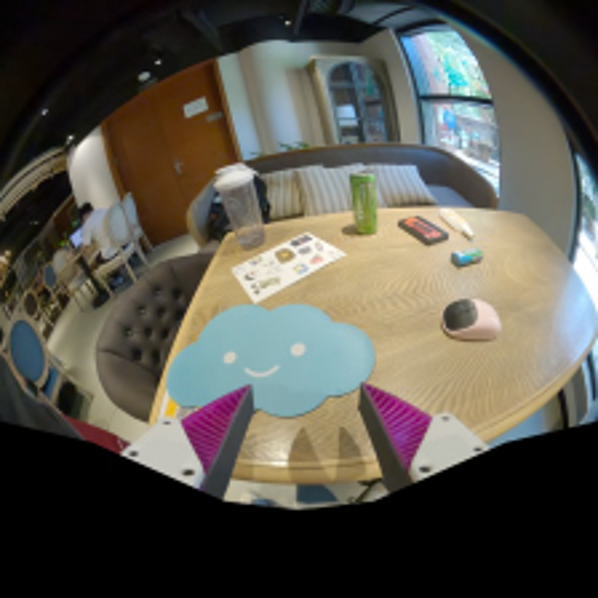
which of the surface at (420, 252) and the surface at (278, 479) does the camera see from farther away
The surface at (420, 252)

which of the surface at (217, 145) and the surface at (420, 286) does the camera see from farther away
The surface at (217, 145)

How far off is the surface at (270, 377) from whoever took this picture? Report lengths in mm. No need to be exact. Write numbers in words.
Two hundred ninety-nine millimetres

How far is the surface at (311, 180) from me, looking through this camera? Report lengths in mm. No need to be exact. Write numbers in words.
One thousand two hundred fifteen millimetres

